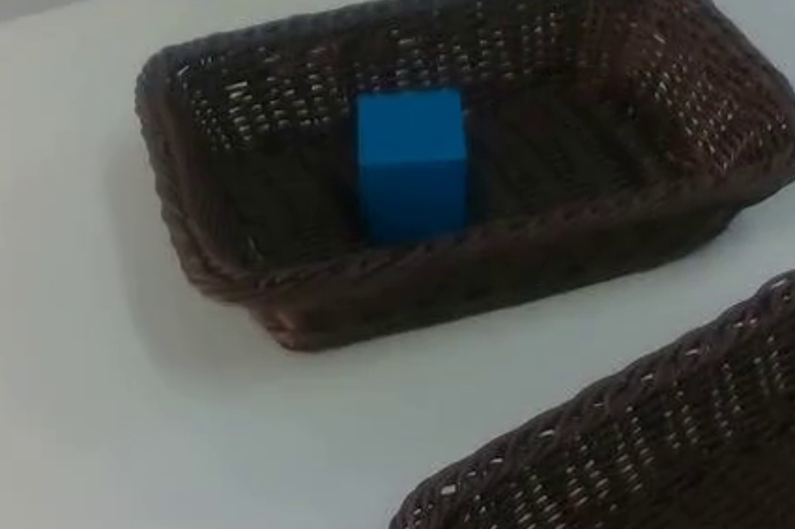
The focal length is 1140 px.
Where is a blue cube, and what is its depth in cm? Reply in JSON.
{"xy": [410, 129], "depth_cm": 53.0}
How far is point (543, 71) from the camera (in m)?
0.632
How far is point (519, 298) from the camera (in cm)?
54.2
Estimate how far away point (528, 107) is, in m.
0.626
